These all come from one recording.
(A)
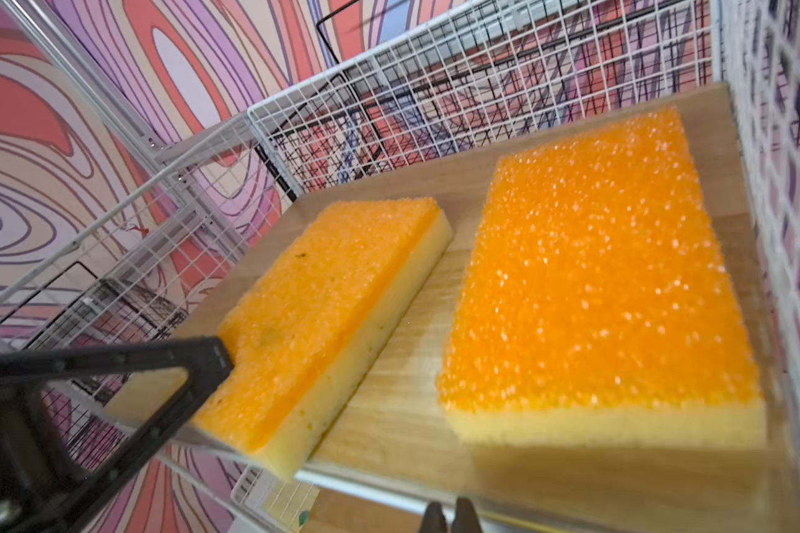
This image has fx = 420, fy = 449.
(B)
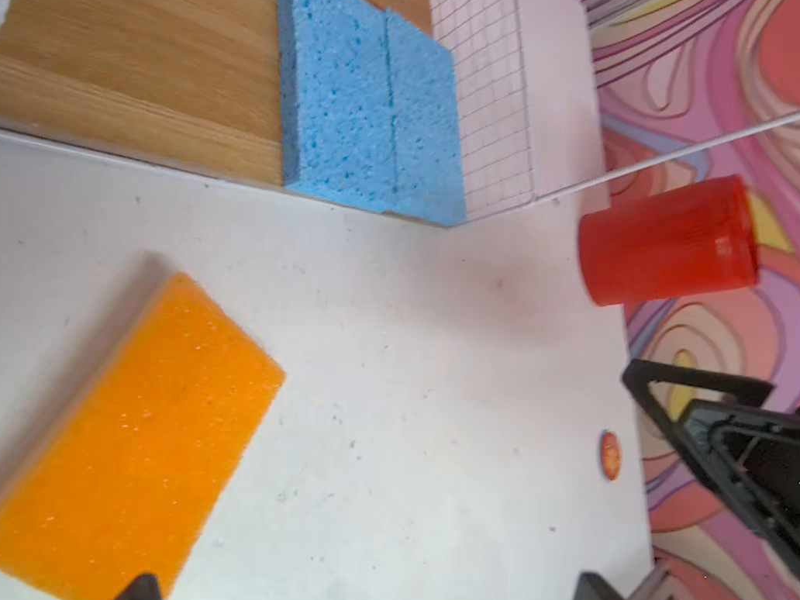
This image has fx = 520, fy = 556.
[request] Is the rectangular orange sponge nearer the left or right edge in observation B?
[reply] left
